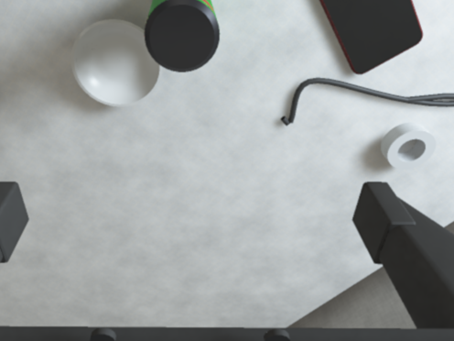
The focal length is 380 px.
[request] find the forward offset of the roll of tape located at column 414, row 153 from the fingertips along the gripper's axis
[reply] 296 mm
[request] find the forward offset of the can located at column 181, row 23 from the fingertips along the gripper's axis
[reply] 167 mm
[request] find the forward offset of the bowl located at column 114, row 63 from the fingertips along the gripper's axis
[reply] 295 mm
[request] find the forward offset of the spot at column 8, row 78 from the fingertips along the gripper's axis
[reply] 297 mm
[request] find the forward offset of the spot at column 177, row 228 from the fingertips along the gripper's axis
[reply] 299 mm
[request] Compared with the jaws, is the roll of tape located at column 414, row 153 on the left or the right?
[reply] right
